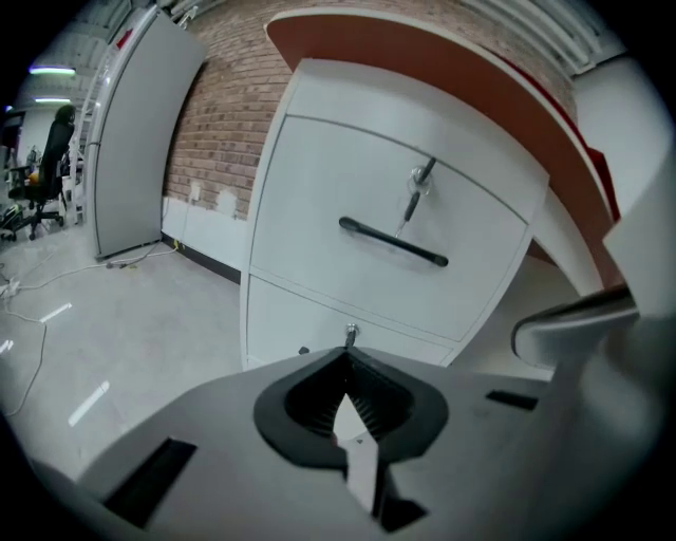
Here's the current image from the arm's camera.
Could you estimate how far the key at [420, 179] is from the camera? Use a full sentence.
=> From the viewpoint of this photo, the key at [420, 179] is 12.5 cm away.
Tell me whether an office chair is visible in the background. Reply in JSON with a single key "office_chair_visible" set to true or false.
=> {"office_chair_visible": true}
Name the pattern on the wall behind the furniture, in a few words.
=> brick pattern
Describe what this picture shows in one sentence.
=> A fisheye view past a gripper's dark fingers shows a white drawer cabinet with a black handle and a key in its lock, standing against a brick wall in an office-like room.
